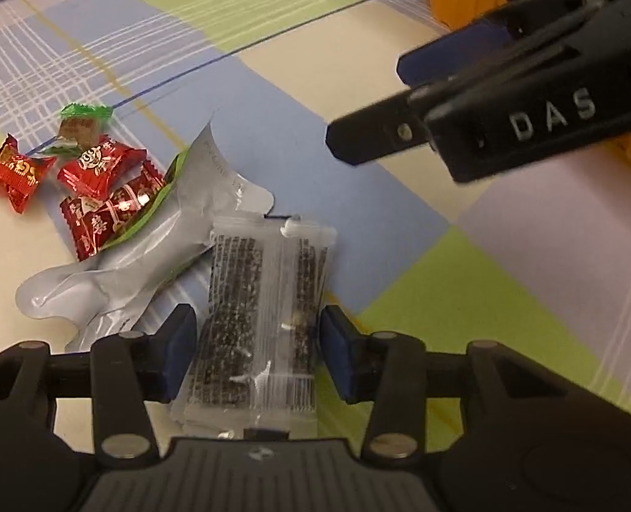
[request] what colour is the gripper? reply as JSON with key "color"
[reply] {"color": "black"}
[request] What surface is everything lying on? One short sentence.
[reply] Everything is lying on a surface with a multicoloured checked pattern.
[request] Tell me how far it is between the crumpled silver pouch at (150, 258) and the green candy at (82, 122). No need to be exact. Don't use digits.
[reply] ten centimetres
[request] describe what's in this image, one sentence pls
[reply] A black gripper is positioned around a clear packet with dark contents, next to a crumpled silver pouch and a few small wrapped candies on a patterned surface.
